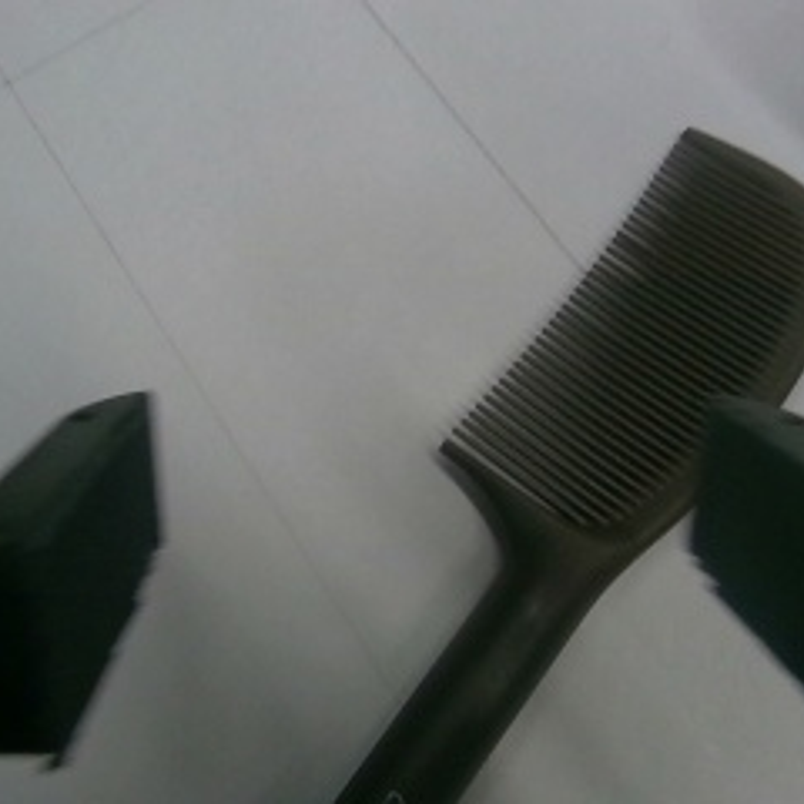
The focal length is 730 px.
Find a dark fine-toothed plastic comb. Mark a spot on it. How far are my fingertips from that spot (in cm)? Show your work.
Where the fingertips would meet: pixel (415, 443), depth ≈ 11.2 cm
Dark fine-toothed plastic comb: pixel (685, 326), depth ≈ 16.7 cm
Ahead = object depth - fingertip depth = 16.7 - 11.2 = 5.5 cm
Right of the fingertips ≈ 6.6 cm
Down from the fingertips ≈ -2.4 cm
Total distance = √(ahead² + right² + down²) = √(5.5² + 6.6² + (-2.4)²) = 8.9 cm
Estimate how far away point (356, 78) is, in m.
0.190
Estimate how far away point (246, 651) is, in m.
0.161
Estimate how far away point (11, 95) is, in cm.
19.4
